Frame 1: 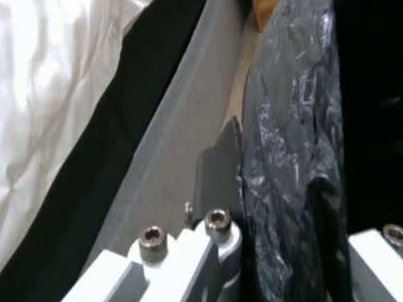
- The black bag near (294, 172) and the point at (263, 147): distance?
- 1.4 cm.
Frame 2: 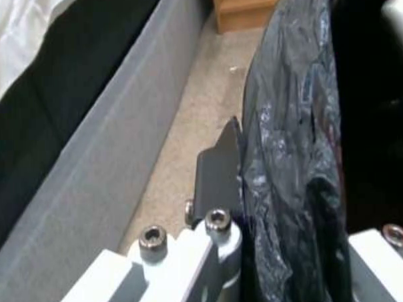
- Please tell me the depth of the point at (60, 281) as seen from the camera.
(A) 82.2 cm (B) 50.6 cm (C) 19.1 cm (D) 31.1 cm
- B
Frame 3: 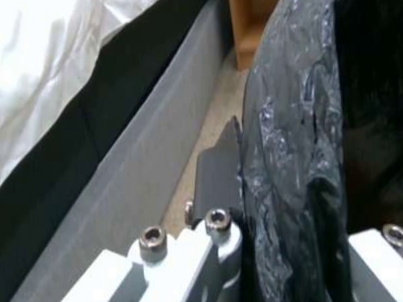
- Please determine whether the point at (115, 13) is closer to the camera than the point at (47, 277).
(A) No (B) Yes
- A
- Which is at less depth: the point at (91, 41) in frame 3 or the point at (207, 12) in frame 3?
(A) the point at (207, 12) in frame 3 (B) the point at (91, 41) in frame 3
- B
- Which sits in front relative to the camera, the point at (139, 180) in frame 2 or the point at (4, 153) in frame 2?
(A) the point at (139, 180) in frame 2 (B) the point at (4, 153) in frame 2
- B
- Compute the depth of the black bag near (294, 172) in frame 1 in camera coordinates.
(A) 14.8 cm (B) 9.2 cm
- B
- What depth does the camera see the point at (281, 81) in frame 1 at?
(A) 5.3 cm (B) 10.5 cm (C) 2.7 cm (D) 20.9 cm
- B
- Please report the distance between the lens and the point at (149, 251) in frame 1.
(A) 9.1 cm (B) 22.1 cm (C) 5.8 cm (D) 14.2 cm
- A
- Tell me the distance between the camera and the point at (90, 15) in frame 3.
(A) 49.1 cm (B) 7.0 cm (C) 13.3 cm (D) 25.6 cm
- A
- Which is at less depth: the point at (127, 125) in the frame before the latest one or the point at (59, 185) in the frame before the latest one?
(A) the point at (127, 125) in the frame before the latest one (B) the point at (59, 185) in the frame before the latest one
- B
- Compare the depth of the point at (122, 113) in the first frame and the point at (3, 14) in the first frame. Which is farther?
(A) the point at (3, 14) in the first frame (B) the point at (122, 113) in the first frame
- B
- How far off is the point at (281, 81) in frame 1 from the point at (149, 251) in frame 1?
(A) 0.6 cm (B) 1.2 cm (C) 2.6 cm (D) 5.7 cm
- D
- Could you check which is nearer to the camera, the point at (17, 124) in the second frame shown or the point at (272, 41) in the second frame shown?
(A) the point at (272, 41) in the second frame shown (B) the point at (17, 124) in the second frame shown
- A
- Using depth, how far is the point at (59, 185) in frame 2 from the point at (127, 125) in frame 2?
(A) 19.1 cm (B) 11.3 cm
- A
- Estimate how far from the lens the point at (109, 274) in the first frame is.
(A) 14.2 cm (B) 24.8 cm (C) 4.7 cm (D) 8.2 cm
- D
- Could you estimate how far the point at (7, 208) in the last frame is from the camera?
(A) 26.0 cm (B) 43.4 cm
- B
